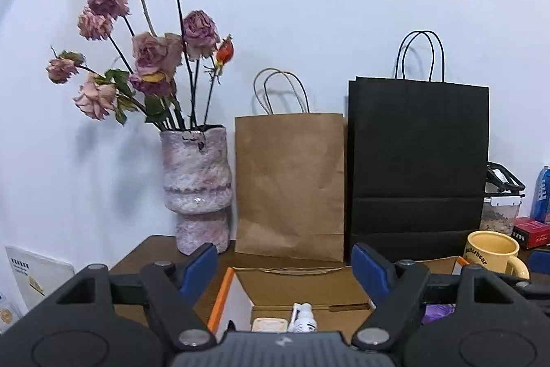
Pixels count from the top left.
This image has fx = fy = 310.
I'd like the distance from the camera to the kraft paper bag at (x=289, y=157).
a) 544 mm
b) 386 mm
a)
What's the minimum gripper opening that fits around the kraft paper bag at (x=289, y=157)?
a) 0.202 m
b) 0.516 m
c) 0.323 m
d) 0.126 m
a)
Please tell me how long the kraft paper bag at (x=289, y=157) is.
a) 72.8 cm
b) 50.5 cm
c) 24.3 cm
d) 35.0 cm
d)
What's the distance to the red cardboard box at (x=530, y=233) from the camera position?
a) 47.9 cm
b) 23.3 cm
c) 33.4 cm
a)
